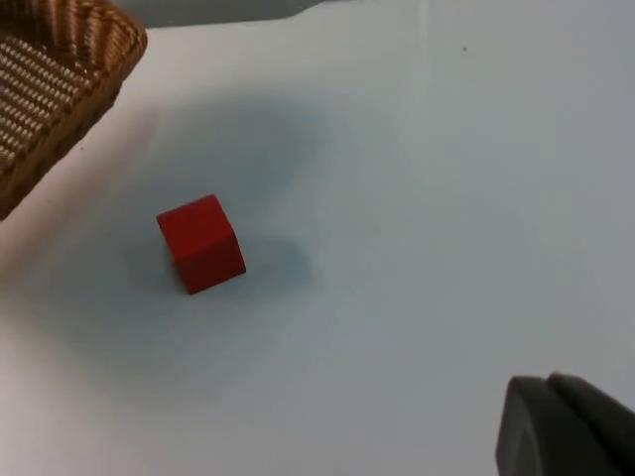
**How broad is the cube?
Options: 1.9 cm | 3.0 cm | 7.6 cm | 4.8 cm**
4.8 cm

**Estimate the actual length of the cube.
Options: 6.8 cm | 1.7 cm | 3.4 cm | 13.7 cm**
6.8 cm

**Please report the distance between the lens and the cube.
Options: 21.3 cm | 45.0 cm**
45.0 cm

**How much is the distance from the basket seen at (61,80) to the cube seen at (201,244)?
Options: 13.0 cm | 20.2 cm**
20.2 cm

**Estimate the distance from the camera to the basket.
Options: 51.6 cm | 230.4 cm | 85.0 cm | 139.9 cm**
51.6 cm

